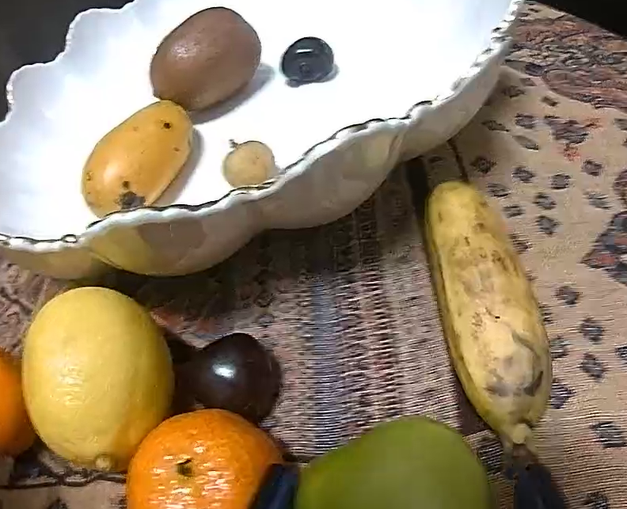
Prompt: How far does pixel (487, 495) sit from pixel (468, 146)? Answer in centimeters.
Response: 16.0 cm.

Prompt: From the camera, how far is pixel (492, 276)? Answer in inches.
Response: 5.5 in.

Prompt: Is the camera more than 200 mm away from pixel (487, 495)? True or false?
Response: False.

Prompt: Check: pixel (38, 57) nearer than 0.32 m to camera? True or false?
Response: False.

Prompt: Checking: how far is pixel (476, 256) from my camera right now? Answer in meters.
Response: 0.145 m.

